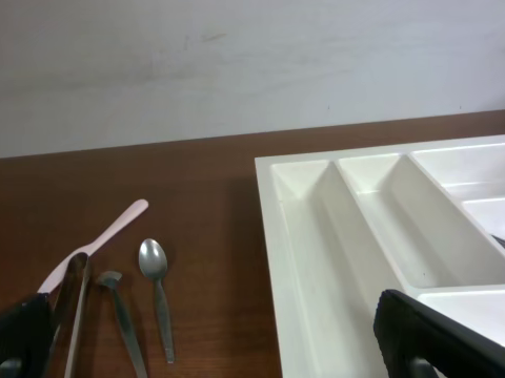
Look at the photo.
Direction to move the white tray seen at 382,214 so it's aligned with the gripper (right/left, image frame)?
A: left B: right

A

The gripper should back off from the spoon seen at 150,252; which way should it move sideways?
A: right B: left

A

